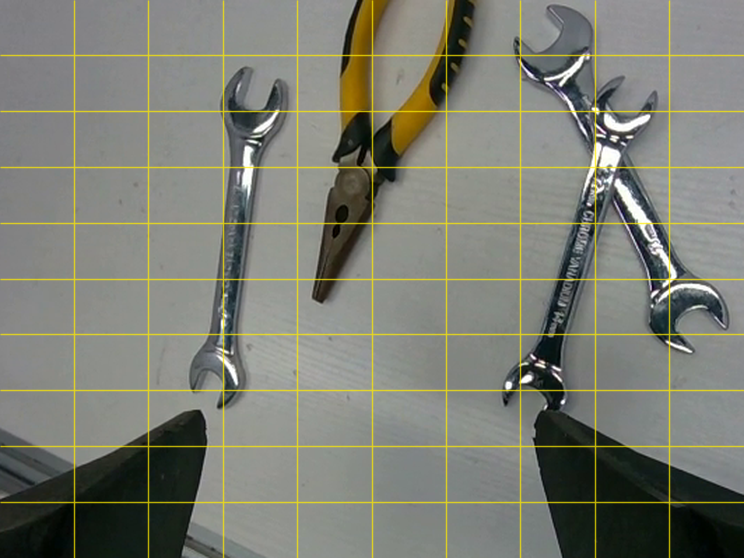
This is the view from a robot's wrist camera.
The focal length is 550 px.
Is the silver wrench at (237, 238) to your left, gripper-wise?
yep
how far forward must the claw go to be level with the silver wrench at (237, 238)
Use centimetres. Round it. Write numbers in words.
sixteen centimetres
